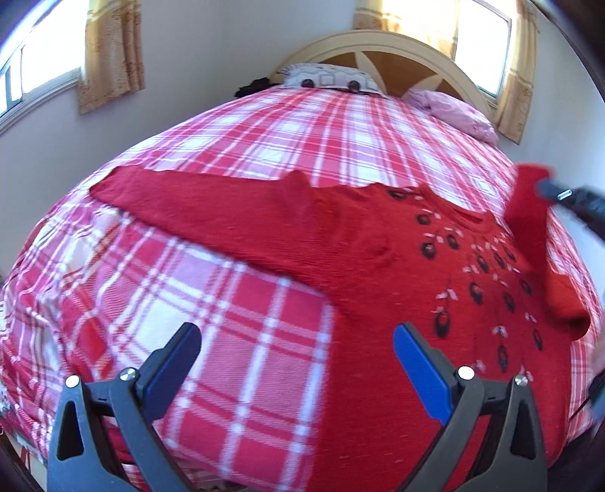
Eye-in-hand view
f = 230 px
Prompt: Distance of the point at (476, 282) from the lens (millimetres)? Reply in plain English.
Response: The point at (476, 282) sits 206 millimetres from the camera.

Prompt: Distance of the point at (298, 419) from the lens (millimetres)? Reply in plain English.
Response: The point at (298, 419) sits 127 millimetres from the camera.

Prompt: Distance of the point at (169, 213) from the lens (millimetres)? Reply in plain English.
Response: The point at (169, 213) sits 241 millimetres from the camera.

